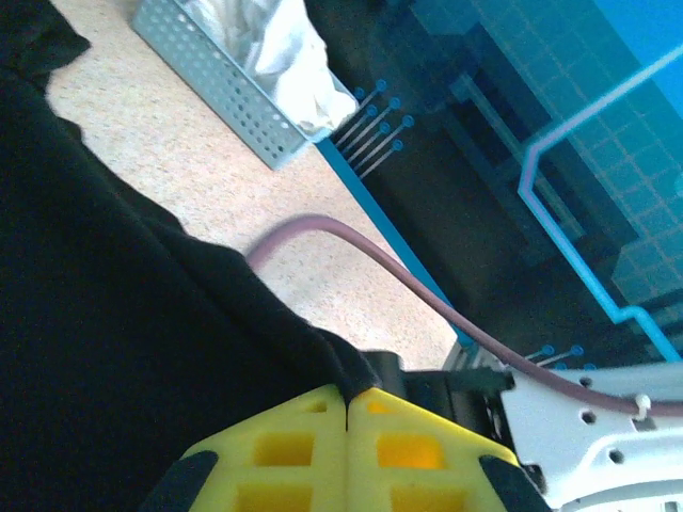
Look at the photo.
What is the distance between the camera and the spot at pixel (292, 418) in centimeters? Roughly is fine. 7
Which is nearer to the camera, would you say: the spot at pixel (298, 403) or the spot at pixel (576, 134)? spot at pixel (298, 403)
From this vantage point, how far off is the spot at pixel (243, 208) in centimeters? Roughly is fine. 52
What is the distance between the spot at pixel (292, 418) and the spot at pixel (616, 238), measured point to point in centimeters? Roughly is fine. 65
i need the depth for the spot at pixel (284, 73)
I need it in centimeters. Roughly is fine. 55
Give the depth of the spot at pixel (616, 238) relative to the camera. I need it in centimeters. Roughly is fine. 58
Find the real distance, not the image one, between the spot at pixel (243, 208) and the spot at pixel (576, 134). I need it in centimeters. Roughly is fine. 46
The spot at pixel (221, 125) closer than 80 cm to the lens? yes
